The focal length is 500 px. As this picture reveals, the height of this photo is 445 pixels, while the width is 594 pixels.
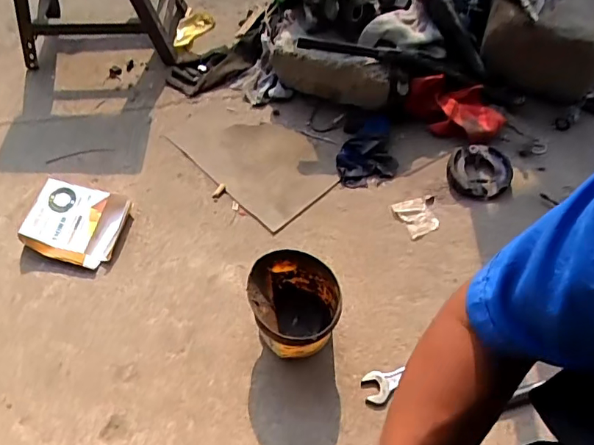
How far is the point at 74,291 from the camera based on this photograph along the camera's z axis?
29.38 inches

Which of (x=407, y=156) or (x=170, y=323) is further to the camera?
(x=407, y=156)

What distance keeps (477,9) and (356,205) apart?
38.6 centimetres

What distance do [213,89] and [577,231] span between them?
2.530ft

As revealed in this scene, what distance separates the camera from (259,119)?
3.007 feet

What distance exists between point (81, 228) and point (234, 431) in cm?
38.7

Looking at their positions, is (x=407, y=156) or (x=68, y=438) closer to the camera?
(x=68, y=438)

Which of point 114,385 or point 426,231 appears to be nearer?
point 114,385

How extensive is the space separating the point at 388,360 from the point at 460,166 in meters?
0.35

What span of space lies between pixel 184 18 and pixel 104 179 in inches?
15.20

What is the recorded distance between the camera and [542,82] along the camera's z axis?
32.52 inches

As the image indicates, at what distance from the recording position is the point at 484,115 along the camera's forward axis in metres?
0.84

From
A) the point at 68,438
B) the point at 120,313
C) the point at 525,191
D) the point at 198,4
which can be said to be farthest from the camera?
the point at 198,4

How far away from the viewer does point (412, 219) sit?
0.81 metres

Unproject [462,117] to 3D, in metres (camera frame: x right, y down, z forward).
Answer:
(0.279, -0.177, 0.843)

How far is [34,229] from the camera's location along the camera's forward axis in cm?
76.1

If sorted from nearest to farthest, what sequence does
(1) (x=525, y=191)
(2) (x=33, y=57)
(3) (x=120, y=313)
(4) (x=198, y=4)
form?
1. (3) (x=120, y=313)
2. (1) (x=525, y=191)
3. (2) (x=33, y=57)
4. (4) (x=198, y=4)

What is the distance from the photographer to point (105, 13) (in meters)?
1.03

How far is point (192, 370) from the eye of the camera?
0.69m

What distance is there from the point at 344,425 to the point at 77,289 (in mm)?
435

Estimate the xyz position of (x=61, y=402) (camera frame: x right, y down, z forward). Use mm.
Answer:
(-317, 242, 671)

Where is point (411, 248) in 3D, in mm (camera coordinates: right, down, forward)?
(181, 41, 788)

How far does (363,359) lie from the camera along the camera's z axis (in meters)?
0.70
